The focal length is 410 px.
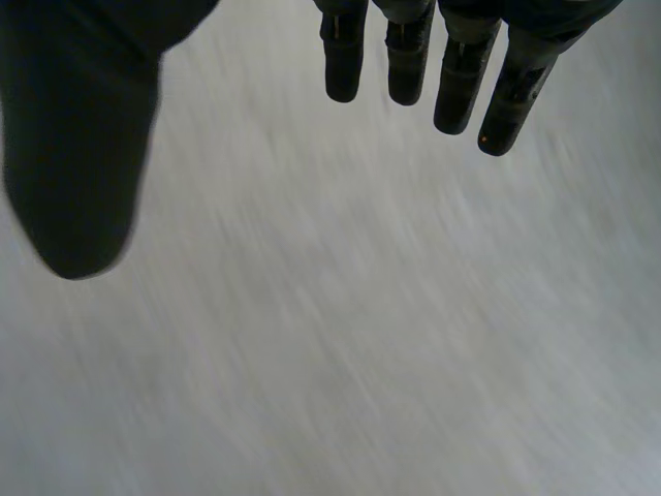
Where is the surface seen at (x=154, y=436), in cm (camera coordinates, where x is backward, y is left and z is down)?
(-57.5, 24.6, 27.3)

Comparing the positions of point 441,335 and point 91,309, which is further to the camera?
point 441,335

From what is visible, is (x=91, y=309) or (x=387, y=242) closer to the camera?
(x=91, y=309)

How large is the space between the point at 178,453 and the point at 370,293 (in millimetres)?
378

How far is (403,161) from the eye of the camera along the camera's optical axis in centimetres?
70.0

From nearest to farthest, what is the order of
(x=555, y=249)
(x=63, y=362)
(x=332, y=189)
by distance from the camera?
(x=63, y=362) < (x=332, y=189) < (x=555, y=249)

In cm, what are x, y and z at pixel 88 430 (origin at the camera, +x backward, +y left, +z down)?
(-54.4, 32.2, 25.1)

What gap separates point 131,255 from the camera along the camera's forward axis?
21.76 inches

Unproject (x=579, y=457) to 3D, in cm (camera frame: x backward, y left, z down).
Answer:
(-91.5, -57.4, 48.3)

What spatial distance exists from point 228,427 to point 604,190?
35.88 inches

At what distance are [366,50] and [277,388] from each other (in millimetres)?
564

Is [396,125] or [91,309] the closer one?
[91,309]

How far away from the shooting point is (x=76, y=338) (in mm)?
533

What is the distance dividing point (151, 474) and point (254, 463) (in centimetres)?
14.9

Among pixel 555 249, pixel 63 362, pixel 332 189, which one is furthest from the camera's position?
pixel 555 249

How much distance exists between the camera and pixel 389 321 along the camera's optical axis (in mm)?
706

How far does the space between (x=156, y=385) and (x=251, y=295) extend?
18.3 centimetres

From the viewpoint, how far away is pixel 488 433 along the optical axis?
2.644ft

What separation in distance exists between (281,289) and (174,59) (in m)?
0.363

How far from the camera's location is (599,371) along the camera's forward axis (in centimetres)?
92.7

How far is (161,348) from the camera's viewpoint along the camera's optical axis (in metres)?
0.573

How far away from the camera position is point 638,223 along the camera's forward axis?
3.130 ft

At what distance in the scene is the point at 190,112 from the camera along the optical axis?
571mm
